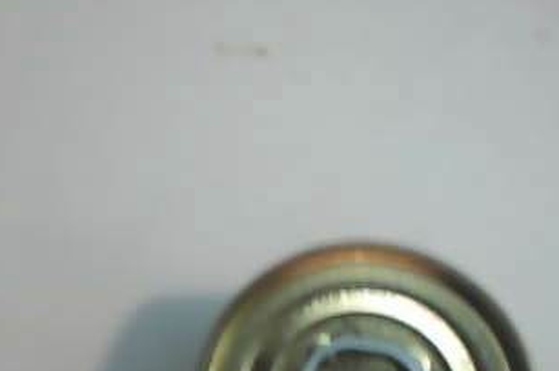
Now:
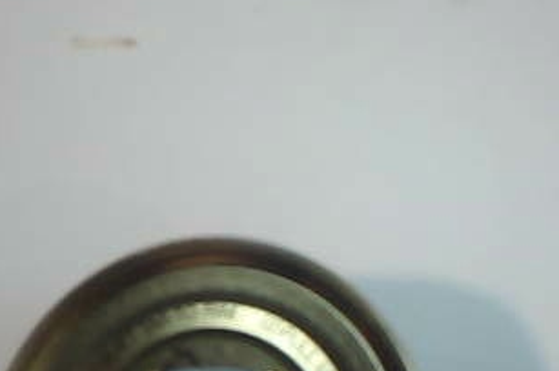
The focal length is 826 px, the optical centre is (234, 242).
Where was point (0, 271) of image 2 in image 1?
[174, 243]
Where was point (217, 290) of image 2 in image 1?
[381, 283]
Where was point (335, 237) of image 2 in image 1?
[456, 254]
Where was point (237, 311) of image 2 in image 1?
[395, 302]
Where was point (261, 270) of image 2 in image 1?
[415, 271]
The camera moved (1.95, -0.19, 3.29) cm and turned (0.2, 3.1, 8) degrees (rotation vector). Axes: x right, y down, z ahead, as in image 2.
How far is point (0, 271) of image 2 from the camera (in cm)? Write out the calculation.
Same point in image 1: (174, 243)
Lens distortion: small
With the camera's turn undone = (174, 243) rotated by (-0.2, -3.1, -8) degrees = (130, 257)
Parallax in x = 130 − 0 = 130 px
Pixels from centre = 130 − 234 = -104 px
Depth = (focal length × move right − pixels from centre × move ahead) ÷ parallax = (826 × 1.95 − (-104) × 3.29) ÷ 130 = (1610.7 − (-342.16)) ÷ 130 = 1952.86 ÷ 130 = 15.0 cm
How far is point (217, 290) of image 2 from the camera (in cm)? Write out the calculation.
Same point in image 1: (381, 283)
Lens distortion: small
With the camera's turn undone = (381, 283) rotated by (-0.2, -3.1, -8) degrees = (340, 268)
Parallax in x = 340 − 217 = 123 px
Pixels from centre = 340 − 234 = 106 px
Depth = (focal length × move right − pixels from centre × move ahead) ÷ parallax = (826 × 1.95 − 106 × 3.29) ÷ 123 = (1610.7 − 348.74) ÷ 123 = 1261.96 ÷ 123 = 10.3 cm
